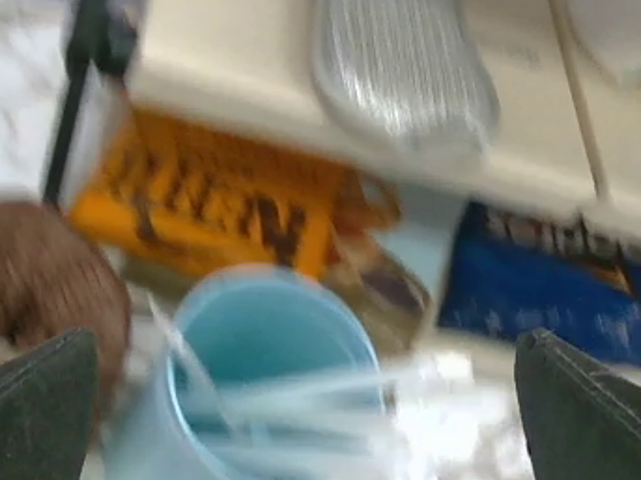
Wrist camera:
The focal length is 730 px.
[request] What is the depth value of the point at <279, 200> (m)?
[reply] It's about 0.466 meters away.
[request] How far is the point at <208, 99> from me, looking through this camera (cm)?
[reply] 29.8 centimeters from the camera.
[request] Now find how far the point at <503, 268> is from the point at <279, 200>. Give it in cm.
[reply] roughly 19.2 centimeters
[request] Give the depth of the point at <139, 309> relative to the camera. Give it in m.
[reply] That's 0.475 meters.
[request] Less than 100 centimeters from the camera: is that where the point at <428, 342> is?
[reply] yes
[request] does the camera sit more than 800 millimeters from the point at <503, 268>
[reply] no
